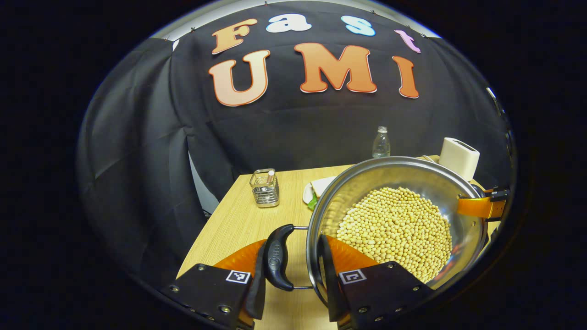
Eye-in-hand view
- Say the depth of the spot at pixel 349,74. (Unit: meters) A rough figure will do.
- 0.48 m
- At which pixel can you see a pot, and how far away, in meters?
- 394,183, 0.19 m
